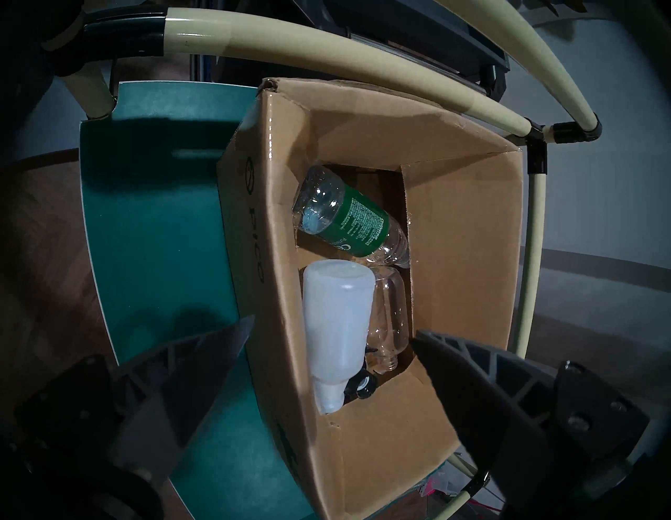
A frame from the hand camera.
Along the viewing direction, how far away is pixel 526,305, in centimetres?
40.0 cm
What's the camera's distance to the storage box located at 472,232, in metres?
0.251 m
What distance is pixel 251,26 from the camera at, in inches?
4.9 in
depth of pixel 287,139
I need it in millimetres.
107 mm
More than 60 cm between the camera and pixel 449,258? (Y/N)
N
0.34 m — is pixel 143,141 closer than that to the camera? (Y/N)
Y
